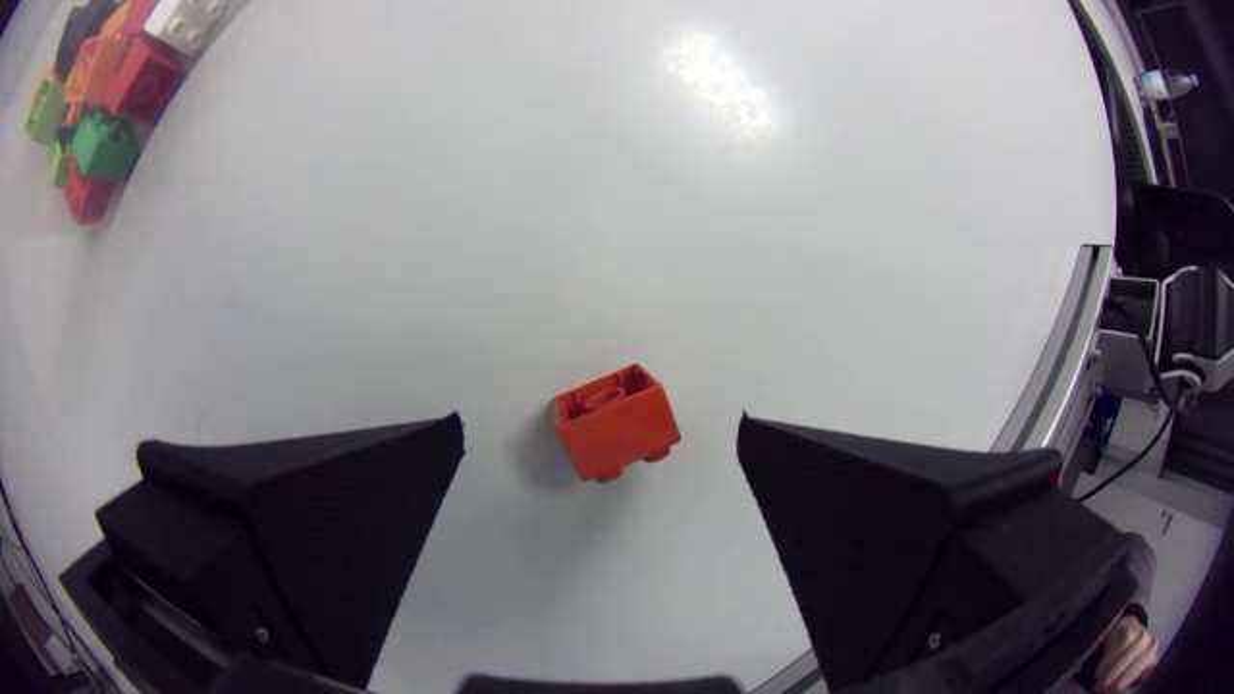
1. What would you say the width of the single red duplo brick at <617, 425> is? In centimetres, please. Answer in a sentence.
My estimate is 3.2 centimeters.
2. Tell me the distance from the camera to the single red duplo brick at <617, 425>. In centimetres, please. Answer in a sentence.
I'd say 11.9 centimeters.
